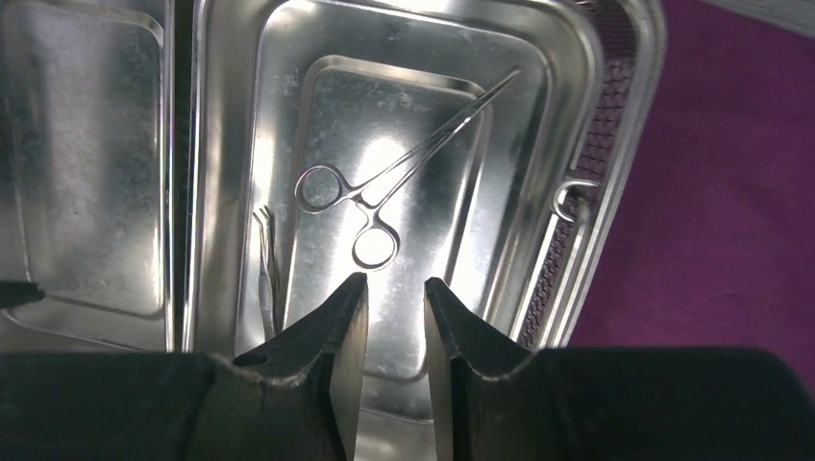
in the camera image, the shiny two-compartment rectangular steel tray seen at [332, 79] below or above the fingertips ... above
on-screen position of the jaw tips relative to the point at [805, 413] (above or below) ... above
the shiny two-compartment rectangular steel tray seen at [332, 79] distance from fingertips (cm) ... 11.8
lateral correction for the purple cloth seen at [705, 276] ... right
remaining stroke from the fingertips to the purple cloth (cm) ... 4.2
